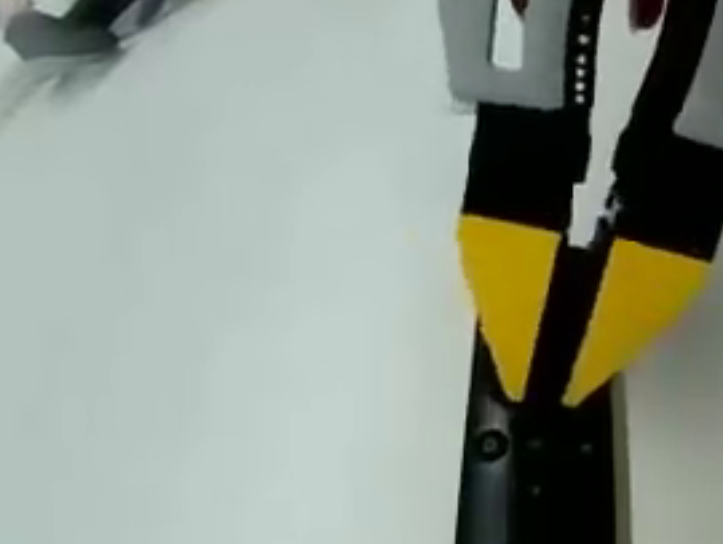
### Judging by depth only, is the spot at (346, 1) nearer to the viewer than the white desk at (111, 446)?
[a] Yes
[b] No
[b] No

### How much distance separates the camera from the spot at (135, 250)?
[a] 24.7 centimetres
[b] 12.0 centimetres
[a] 24.7 centimetres

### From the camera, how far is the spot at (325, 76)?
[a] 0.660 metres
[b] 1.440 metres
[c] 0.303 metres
[c] 0.303 metres

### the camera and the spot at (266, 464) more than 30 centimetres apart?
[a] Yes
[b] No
[b] No

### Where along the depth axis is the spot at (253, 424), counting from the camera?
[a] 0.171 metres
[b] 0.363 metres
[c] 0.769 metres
[a] 0.171 metres

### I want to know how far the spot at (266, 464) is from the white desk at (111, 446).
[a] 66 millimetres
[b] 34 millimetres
[a] 66 millimetres

